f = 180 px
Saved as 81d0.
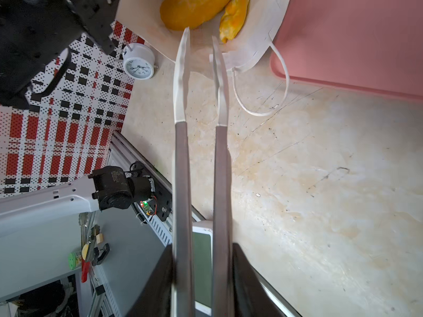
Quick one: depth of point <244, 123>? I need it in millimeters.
332

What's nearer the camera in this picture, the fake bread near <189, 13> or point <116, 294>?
fake bread near <189, 13>

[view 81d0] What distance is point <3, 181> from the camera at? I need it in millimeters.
488

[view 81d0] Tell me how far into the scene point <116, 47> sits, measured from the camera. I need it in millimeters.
559

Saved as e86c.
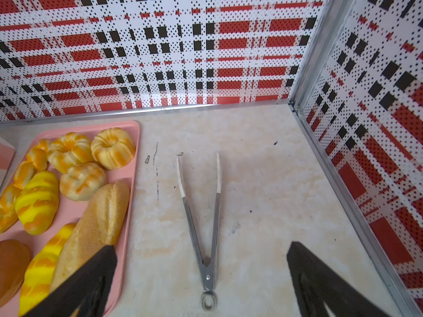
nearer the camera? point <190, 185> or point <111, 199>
point <111, 199>

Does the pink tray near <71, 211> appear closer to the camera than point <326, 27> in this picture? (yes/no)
Yes.

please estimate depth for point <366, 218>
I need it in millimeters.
375

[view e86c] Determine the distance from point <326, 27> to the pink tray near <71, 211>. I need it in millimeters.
632

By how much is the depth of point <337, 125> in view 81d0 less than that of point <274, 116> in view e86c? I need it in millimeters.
226

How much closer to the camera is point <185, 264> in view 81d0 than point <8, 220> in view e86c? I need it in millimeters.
223

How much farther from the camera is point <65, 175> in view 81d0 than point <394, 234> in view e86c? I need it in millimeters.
280

